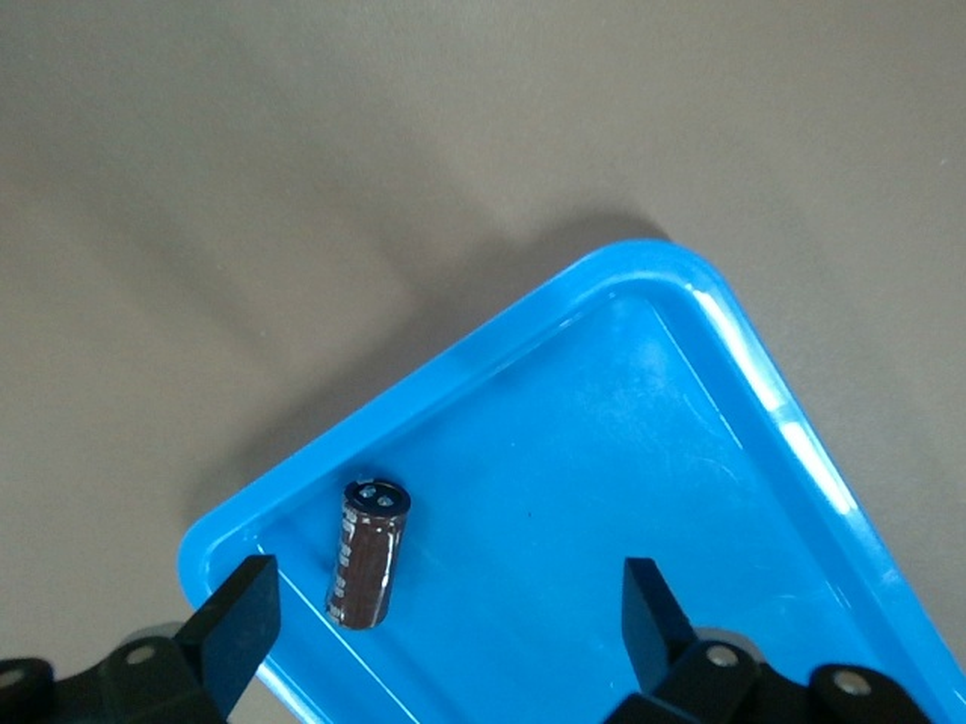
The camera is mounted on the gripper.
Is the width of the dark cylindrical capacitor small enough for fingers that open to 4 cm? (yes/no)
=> yes
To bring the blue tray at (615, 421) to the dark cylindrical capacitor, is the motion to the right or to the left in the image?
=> left
